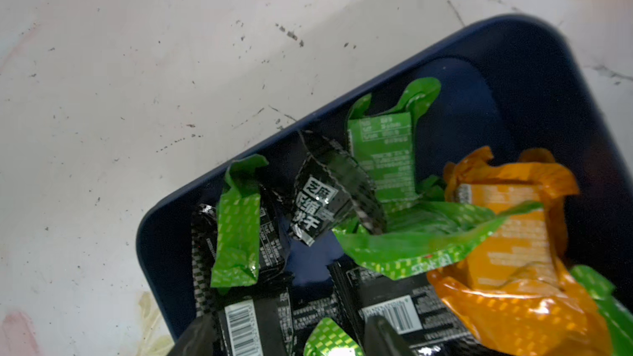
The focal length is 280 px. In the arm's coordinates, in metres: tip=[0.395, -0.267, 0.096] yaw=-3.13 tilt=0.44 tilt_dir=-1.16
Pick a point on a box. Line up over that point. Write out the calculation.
Box: pixel (537, 58)
Where the gripper would land: (312, 252)
Offset right in the image ≈ 0.089 m
Offset up in the image ≈ 0.089 m
Image right, in the arm's axes = (cos(yaw), sin(yaw)) = (cos(-3.13), sin(-3.13)) = (-1.000, -0.012)
Image up, in the arm's axes = (-sin(yaw), cos(yaw)) = (0.012, -1.000)
Move = offset right × image right + offset up × image up = 0.089 × (-1.000, -0.012) + 0.089 × (0.012, -1.000) = (-0.088, -0.090) m
Goal = tip + move = (0.395, -0.267) + (-0.088, -0.090) = (0.307, -0.357) m
Length of the move = √((-0.088)² + (-0.090)²) = 0.126 m
Lined up before the move (within 0.02 m)? 0.126 ≥ 0.02, so no
